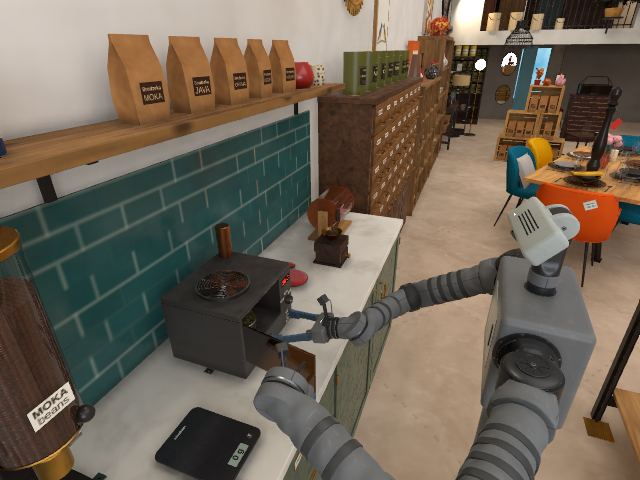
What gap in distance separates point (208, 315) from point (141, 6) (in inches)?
34.72

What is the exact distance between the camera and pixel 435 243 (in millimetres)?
4010

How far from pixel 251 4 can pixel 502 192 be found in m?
4.797

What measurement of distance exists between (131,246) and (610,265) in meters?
4.071

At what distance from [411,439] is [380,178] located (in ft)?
5.304

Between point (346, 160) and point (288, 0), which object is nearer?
point (288, 0)

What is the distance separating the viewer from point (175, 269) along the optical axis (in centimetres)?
135.2

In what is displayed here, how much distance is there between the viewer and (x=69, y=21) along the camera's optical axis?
34.96 inches

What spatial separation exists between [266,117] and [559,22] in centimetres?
958.4

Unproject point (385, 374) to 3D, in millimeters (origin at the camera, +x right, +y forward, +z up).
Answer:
(407, 2402, -836)

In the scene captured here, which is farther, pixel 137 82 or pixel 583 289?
pixel 583 289

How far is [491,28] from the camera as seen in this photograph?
8.893m

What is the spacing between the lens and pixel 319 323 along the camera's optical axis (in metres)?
1.152

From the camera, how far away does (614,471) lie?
6.052 ft

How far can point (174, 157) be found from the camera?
1.268m

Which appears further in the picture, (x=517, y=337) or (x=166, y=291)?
(x=166, y=291)

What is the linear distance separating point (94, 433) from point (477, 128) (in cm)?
1036.2

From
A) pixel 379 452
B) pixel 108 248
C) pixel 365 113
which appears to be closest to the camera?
pixel 108 248

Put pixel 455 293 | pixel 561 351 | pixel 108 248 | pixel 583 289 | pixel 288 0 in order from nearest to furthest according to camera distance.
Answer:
pixel 561 351
pixel 108 248
pixel 455 293
pixel 288 0
pixel 583 289

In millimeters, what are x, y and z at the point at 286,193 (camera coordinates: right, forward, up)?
(-183, 2112, 254)

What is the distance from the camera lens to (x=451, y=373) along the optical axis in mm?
2406

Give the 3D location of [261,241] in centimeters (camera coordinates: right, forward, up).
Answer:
(-29.1, 192.4, -0.7)

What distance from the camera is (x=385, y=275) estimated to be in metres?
2.112
